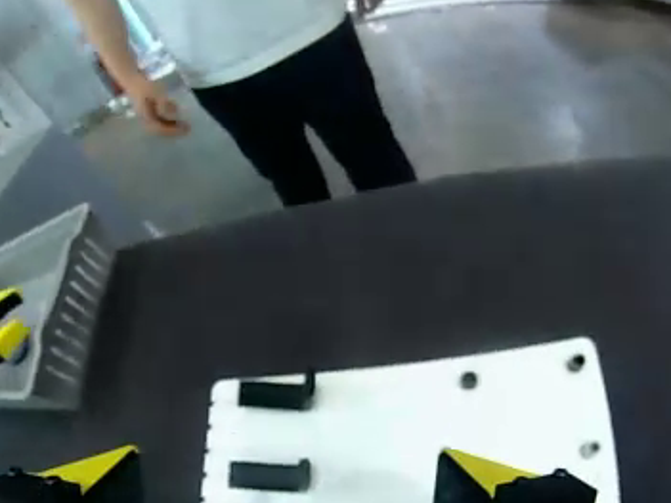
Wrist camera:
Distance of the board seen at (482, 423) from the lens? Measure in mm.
About 235 millimeters
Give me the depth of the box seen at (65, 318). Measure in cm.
About 34.6 centimeters
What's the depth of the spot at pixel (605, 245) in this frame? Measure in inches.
About 11.4 inches
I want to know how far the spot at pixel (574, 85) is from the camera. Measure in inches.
About 59.3 inches
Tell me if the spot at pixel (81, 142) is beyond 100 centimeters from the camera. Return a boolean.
True
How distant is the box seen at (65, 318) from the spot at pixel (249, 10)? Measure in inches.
About 18.4 inches
